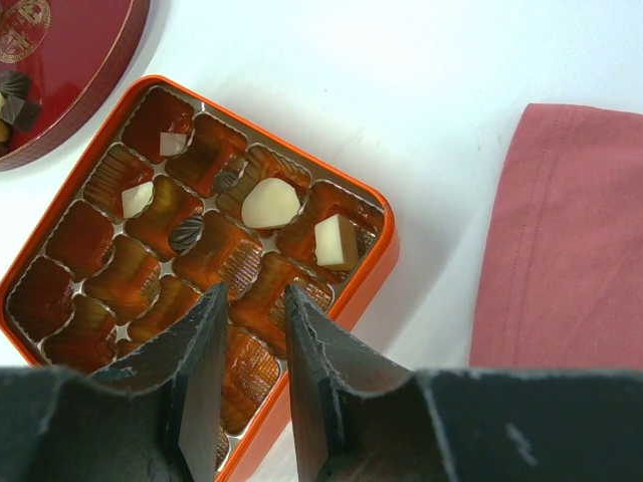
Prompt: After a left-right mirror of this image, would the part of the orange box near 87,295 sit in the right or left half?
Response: right

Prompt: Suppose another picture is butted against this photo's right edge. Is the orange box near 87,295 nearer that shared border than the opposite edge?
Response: no

